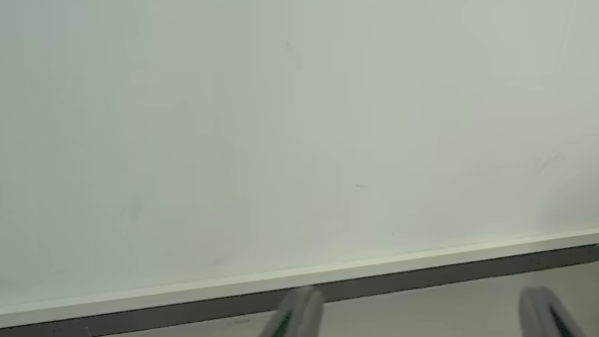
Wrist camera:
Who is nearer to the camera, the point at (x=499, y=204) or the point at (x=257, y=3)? The point at (x=257, y=3).
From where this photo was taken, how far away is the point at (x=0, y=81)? Around 22.7 inches.
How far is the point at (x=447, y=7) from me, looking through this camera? Around 23.1 inches.
